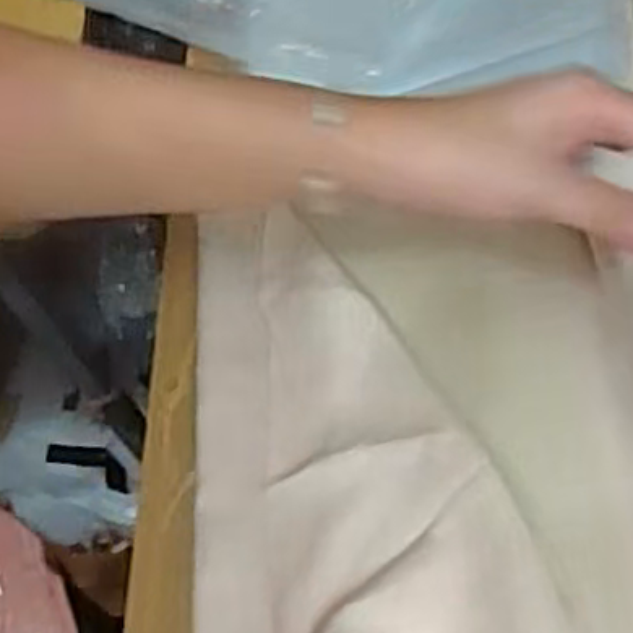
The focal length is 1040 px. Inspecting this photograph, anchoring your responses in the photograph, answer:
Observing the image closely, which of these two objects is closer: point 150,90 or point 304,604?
point 150,90

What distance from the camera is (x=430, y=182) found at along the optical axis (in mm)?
365

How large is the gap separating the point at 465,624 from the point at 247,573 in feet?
0.333

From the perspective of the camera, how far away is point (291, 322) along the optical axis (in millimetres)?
530

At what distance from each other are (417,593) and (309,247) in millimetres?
180

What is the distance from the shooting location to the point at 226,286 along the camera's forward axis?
1.762 ft

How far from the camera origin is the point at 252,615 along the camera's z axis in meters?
0.474

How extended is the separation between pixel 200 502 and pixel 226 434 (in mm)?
35

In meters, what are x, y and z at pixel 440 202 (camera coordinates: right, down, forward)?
(0.045, -0.041, 0.369)

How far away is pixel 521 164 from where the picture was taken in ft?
1.171

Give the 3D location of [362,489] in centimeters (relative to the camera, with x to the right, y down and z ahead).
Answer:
(2.2, 8.0, 48.4)

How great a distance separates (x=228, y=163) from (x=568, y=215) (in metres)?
0.124

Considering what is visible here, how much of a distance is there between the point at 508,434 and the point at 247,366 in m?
0.135

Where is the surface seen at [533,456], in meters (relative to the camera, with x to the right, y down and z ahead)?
(0.104, 0.067, 0.491)

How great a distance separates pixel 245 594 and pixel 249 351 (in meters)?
0.120

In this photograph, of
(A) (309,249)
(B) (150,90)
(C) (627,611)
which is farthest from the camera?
(A) (309,249)

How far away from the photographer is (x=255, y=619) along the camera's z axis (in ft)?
1.552

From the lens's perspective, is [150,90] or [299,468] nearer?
[150,90]

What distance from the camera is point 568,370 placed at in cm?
49.2

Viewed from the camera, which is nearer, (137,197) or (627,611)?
(137,197)

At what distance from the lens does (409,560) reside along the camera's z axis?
0.474 metres

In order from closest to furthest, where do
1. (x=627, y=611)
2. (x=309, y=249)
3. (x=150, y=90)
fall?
(x=150, y=90) → (x=627, y=611) → (x=309, y=249)

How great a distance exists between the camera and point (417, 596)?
0.468 metres
